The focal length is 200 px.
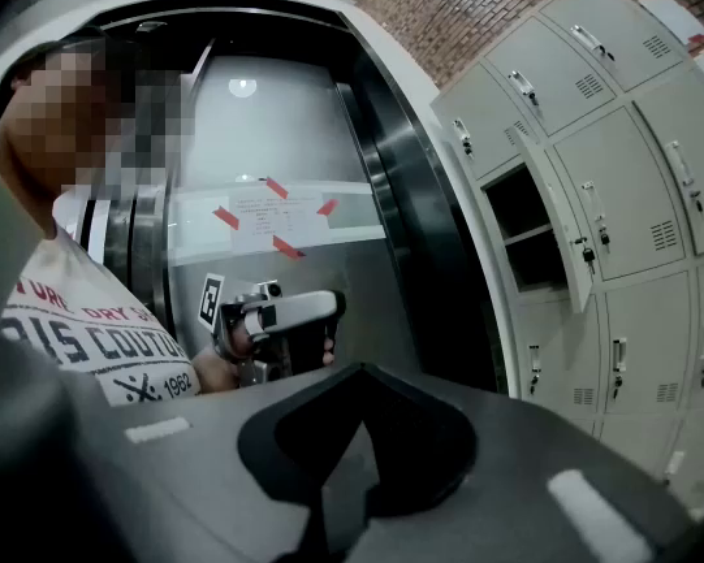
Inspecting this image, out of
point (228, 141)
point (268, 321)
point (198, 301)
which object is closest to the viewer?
point (268, 321)

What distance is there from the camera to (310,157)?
0.648 metres

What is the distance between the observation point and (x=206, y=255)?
46.7cm

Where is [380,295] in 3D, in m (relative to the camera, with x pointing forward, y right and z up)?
(0.651, 0.095, -0.049)

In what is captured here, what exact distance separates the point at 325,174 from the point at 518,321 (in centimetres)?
87.4

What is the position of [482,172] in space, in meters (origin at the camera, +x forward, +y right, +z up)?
(0.558, 0.465, 0.395)

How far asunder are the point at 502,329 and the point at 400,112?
91.4 cm

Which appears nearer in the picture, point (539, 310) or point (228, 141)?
point (539, 310)

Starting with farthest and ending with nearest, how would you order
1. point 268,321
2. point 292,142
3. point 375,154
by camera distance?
1. point 375,154
2. point 292,142
3. point 268,321

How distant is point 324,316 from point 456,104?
934mm

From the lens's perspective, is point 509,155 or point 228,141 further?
point 228,141

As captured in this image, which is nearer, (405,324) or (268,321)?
(268,321)

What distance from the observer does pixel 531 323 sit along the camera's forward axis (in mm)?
504

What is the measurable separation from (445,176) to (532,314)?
1.836 feet

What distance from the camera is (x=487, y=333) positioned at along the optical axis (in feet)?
1.636

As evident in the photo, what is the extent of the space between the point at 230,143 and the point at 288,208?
1.115 feet

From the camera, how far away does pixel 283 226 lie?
0.563 m

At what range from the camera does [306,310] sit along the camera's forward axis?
0.571 ft

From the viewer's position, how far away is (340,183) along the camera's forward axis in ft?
2.212

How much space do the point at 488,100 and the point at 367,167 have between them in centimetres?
53.8

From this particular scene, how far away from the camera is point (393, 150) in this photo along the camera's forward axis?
689 mm

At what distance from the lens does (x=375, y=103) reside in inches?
27.92

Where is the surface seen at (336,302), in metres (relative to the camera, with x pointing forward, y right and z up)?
(0.174, -0.014, -0.018)
